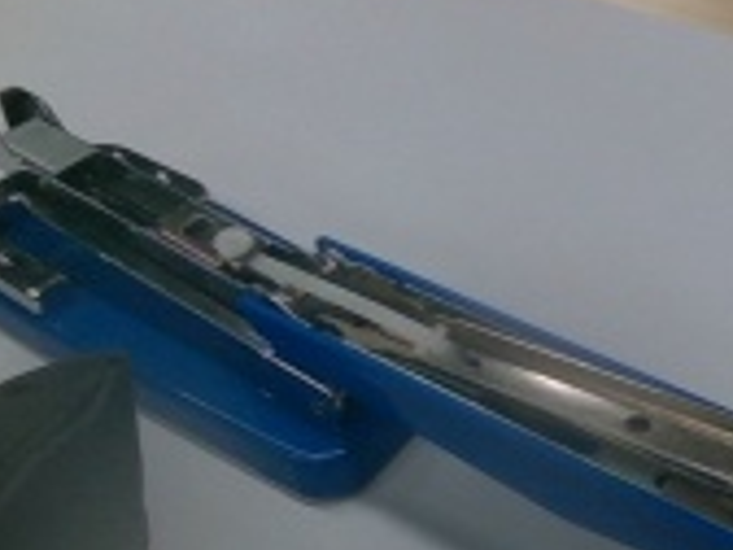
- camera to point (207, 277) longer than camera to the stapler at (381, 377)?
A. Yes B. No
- A
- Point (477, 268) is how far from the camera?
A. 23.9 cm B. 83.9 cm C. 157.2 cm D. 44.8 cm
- A
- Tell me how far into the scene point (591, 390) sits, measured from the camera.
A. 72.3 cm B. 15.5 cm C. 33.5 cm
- B
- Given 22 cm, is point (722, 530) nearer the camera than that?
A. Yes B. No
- A
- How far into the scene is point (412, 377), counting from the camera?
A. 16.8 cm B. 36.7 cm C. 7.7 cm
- A
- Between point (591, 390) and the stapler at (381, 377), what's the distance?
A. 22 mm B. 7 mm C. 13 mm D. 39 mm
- D
